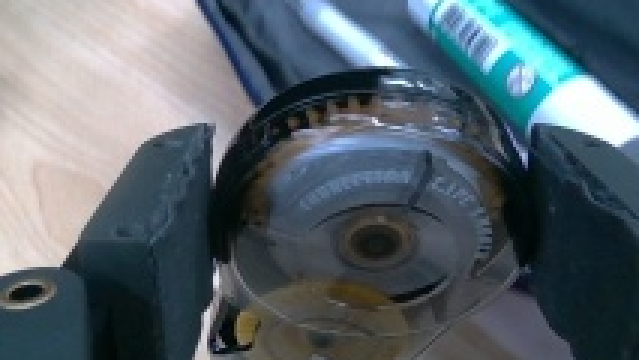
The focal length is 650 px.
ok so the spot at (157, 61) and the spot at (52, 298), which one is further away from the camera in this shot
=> spot at (157, 61)
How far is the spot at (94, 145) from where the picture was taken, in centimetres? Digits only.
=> 23.3
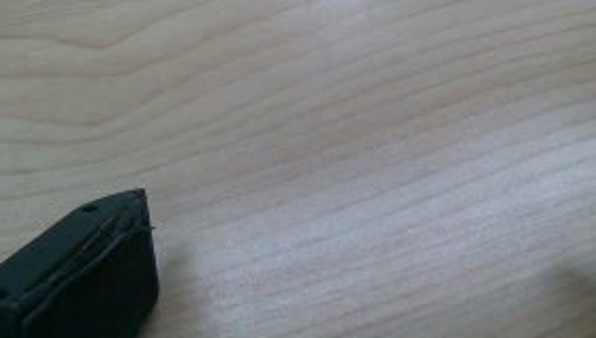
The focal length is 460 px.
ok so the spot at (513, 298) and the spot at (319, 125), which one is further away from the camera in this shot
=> spot at (319, 125)
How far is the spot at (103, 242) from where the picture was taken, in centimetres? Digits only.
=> 7.0
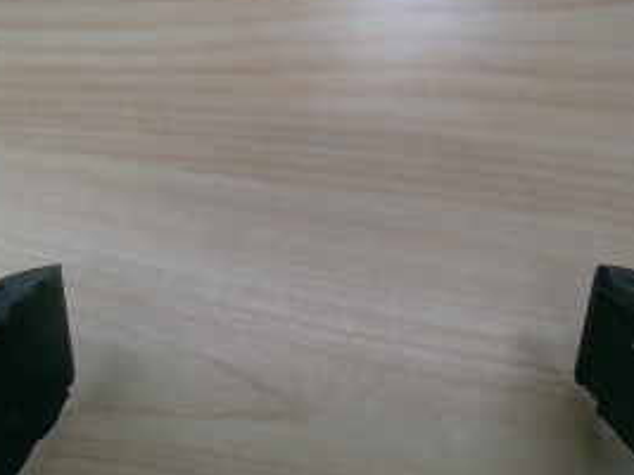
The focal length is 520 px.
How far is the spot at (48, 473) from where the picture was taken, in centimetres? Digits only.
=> 8.9
